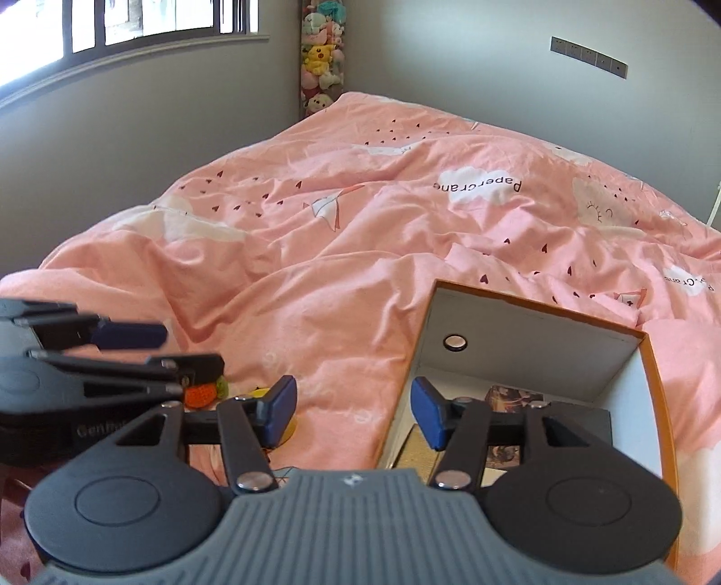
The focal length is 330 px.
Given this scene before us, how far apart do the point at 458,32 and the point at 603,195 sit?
1.407m

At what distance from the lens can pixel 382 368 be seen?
32.7 centimetres

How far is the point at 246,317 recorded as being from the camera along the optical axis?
14.12 inches

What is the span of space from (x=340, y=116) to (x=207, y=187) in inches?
21.91

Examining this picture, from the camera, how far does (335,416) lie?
11.38 inches

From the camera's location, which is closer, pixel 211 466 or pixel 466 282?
pixel 211 466

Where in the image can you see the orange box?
(651,405)

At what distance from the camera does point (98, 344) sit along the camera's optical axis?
15.3cm

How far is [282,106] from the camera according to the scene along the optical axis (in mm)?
1761

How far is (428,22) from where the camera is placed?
1.354 meters

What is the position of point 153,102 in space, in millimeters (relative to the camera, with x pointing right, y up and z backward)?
(-873, 874, -1082)

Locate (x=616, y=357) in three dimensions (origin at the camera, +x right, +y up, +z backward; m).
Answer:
(0.251, -0.052, -0.250)

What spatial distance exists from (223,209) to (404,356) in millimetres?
376

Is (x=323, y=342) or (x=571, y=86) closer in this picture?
(x=323, y=342)

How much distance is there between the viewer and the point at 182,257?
349mm

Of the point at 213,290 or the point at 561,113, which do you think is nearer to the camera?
the point at 213,290

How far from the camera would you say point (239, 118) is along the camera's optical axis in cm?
154.0

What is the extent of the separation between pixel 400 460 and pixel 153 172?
154.8 cm
